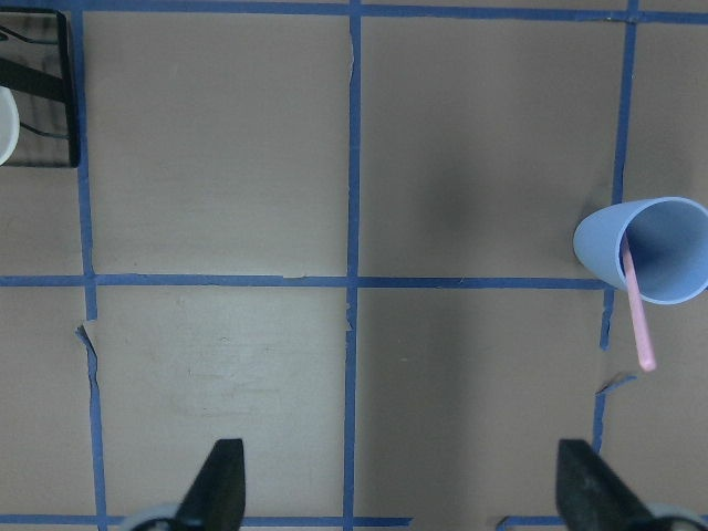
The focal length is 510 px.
alignment move for the blue cup? Measure in centimeters. No need to be exact. Reply in plain English.

24 cm right and 6 cm up to line up with the blue cup.

Measured only along the gripper's pointing direction, how far away from the fingertips is the blue cup? Measure in centimeters. No need to be exact. Tell me briefly.

28 cm from the fingertips.

gripper pushed 40 cm where it points... still short of the pink chopstick? (yes/no)

No

Relative to the hand, does the pink chopstick fall on the left or right? Tell me briefly.

Easy: right.

